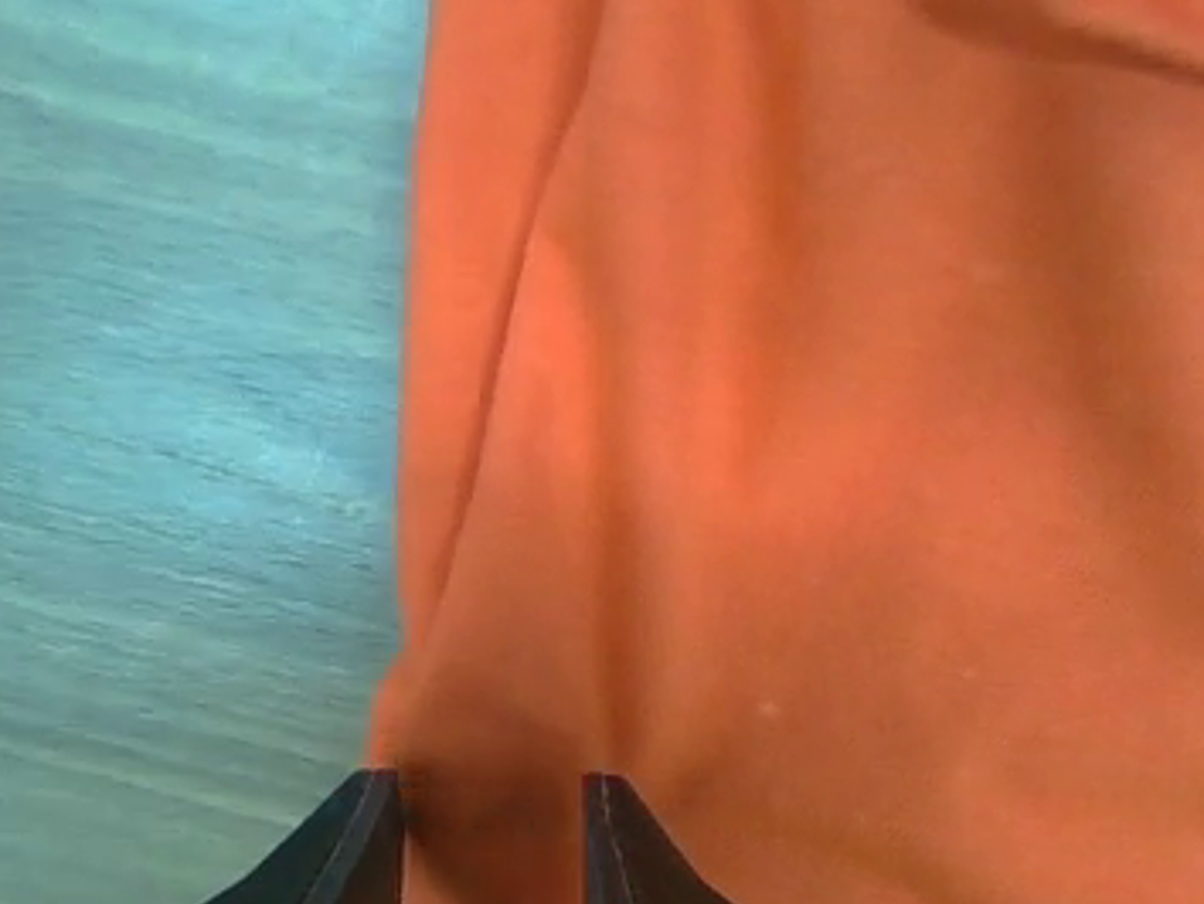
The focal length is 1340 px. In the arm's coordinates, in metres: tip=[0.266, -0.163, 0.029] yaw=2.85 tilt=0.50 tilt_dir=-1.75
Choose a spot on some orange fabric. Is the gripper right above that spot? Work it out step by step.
Orange fabric: pixel (1015, 338)
Going straight down, the gripper lands at: (489, 791)
Offset right in the picture ≈ 0.053 m
Offset up in the picture ≈ 0.052 m
Picture right, in the arm's axes = (cos(yaw), sin(yaw)) = (cos(2.85), sin(2.85)) = (-0.958, 0.287)
Picture up, in the arm's axes = (-sin(yaw), cos(yaw)) = (-0.287, -0.958)
Move = offset right · picture right + offset up · picture up = 0.053 · (-0.958, 0.287) + 0.052 · (-0.287, -0.958) = (-0.066, -0.035) m
New position = tip + move = (0.266, -0.163) + (-0.066, -0.035) = (0.200, -0.198) m
Length of the move = √((-0.066)² + (-0.035)²) = 0.075 m
Lined up (within 0.02 m)? 0.075 ≥ 0.02, so no
